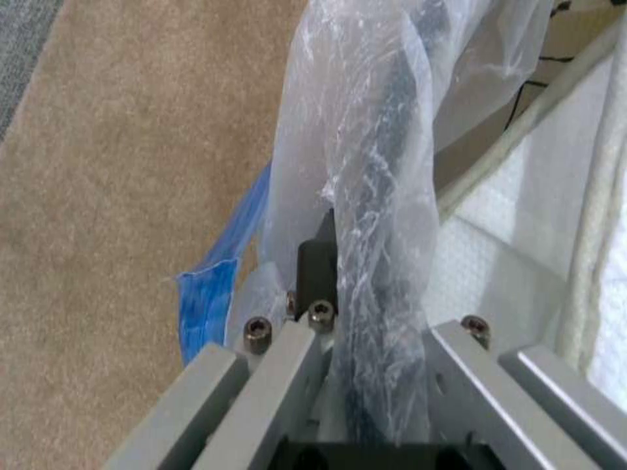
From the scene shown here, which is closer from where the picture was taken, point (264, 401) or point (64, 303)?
point (264, 401)

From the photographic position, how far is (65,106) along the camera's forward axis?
0.409 metres

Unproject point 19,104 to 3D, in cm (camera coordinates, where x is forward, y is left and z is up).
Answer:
(40.4, 37.4, 12.8)

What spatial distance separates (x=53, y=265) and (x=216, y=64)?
0.278 meters

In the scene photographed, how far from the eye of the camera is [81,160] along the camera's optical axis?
1.312 ft

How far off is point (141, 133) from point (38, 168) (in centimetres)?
12.4

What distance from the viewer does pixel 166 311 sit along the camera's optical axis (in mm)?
380

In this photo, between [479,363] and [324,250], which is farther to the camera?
[324,250]

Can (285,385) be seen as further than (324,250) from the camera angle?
No

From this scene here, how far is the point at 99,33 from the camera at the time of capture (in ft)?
1.418

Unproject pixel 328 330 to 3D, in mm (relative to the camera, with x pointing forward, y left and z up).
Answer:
(101, -5, -22)

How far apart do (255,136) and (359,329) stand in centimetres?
37.3

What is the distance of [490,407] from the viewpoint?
69mm

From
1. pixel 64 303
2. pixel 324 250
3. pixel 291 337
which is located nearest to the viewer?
pixel 291 337

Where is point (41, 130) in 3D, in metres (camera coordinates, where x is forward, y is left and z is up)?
(0.401, 0.344, 0.102)

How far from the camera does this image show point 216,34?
45.3cm

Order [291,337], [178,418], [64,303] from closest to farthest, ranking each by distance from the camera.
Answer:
[178,418]
[291,337]
[64,303]

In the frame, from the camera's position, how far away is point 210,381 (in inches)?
3.00

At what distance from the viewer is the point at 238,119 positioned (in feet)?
1.427

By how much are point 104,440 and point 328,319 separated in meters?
0.371

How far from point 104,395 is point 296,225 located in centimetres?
33.2

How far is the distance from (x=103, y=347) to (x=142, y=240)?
10.2cm

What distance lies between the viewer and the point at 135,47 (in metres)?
0.434
